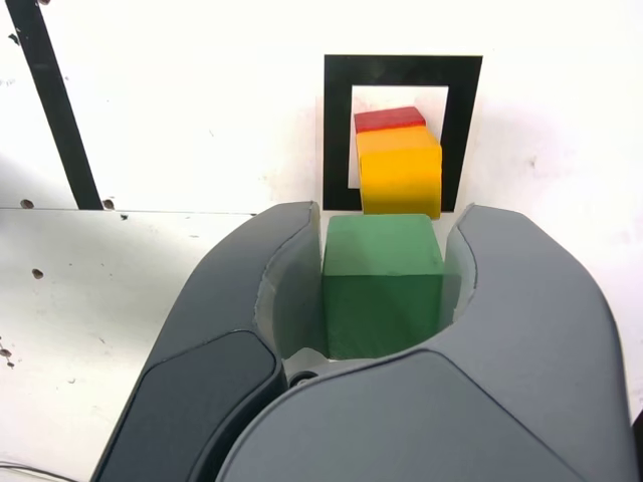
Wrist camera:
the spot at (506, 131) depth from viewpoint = 25.7 centimeters
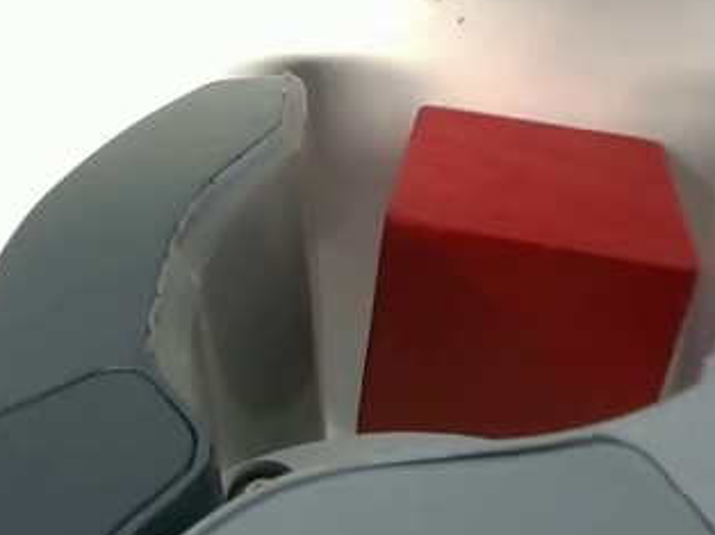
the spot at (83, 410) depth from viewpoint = 7.3 centimeters
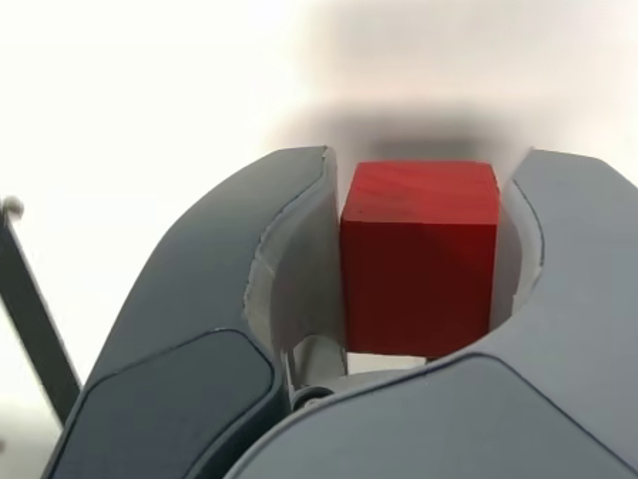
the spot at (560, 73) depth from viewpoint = 19.5 centimeters
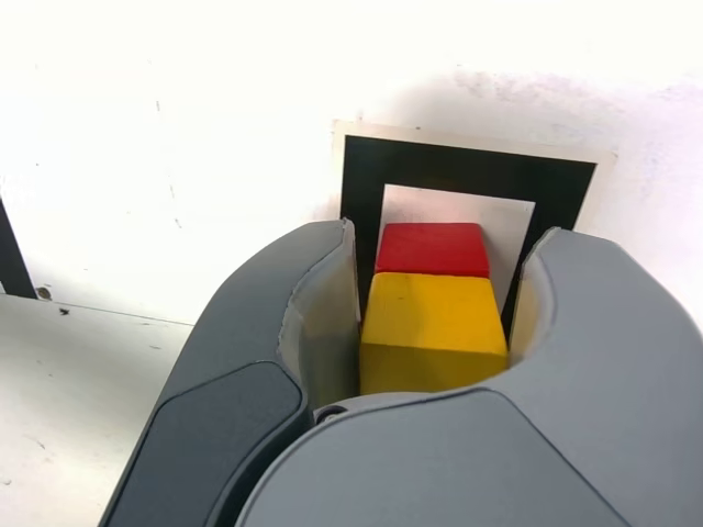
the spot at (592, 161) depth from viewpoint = 16.0 centimeters
